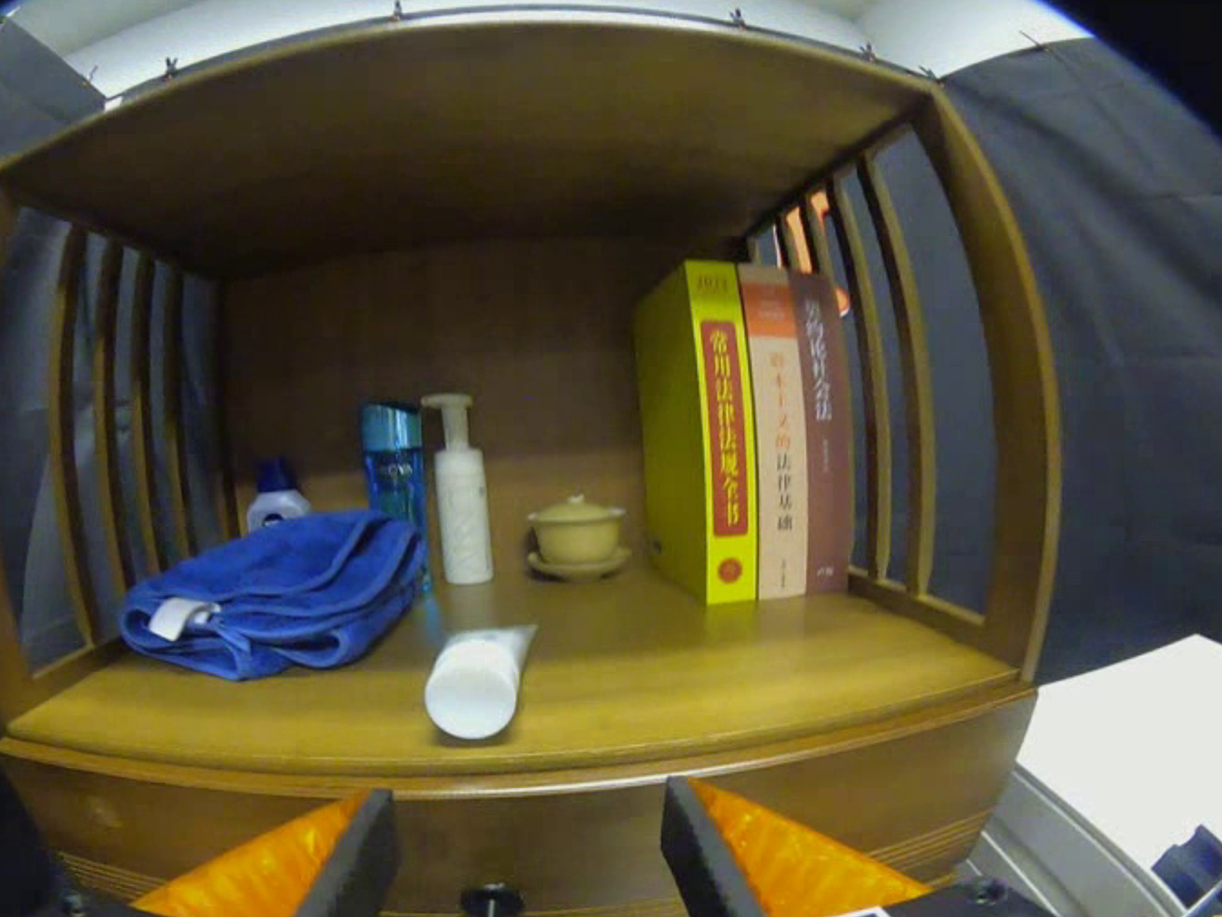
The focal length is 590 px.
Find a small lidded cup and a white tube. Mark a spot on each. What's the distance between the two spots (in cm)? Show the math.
Small lidded cup: pixel (578, 532), depth ≈ 47.2 cm
White tube: pixel (480, 680), depth ≈ 21.8 cm
Gap in the image plane ≈ 9.2 cm
Depth gap = 47.2 − 21.8 = 25.4 cm
Distance = √(gap in the image plane² + depth gap²) = √(9.2² + 25.4²) = 27.0 cm
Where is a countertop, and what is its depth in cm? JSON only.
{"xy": [732, 687], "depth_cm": 25.0}
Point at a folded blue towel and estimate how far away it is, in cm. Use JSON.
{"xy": [280, 594], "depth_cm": 31.8}
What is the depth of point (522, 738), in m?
0.22
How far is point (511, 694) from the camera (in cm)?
21.8
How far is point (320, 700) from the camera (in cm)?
26.8
